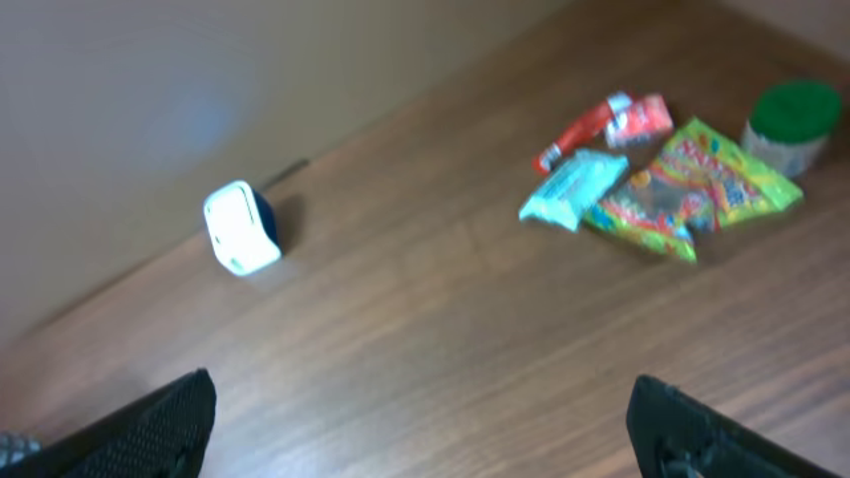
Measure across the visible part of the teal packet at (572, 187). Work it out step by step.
Real span ~ 6.4 cm
Endpoints: (554, 172), (593, 204)
Apparent span = sqrt((593 - 554)**2 + (204 - 172)**2) = 50 px
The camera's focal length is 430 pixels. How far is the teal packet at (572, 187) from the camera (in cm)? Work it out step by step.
Depth = focal length * real span / apparent span = 430 * 6.4 / 50 = 55.0 cm
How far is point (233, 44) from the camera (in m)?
0.59
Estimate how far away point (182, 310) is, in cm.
72.0
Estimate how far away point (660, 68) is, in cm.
61.1
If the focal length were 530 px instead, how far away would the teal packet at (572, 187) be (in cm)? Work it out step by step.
Depth = focal length * real span / apparent span = 530 * 6.4 / 50 = 67.8 cm
